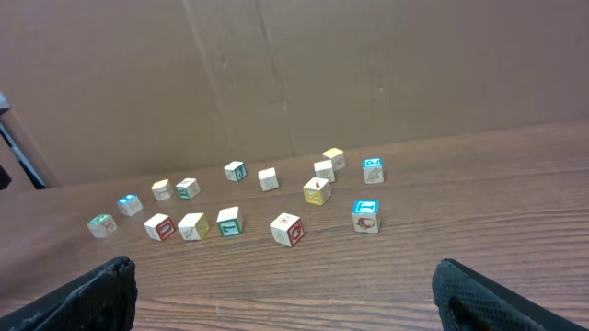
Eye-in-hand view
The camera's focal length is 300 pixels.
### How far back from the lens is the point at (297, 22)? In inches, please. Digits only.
21.2

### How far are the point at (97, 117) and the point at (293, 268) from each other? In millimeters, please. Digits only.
686

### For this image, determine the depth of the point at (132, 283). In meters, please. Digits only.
0.093

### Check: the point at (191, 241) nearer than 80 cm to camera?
yes

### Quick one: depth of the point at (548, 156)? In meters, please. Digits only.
0.438

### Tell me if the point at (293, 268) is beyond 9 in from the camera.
yes

